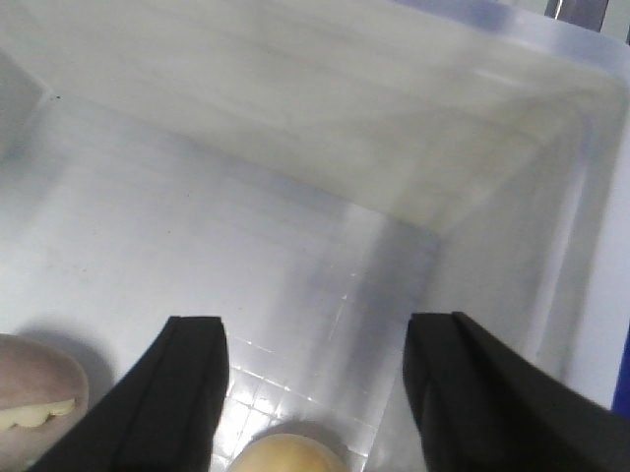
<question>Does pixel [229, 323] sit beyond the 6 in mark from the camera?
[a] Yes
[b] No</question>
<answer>[a]</answer>
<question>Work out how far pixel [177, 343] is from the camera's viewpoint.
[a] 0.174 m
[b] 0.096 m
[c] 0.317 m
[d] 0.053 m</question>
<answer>[b]</answer>
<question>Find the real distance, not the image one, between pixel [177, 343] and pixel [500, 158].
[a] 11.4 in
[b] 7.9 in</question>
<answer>[b]</answer>
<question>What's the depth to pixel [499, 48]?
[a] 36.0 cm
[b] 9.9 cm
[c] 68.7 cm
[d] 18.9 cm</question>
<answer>[d]</answer>
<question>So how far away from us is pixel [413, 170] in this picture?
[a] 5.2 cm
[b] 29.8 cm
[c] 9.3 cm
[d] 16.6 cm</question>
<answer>[b]</answer>
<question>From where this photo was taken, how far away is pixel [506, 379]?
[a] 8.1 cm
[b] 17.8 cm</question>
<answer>[a]</answer>
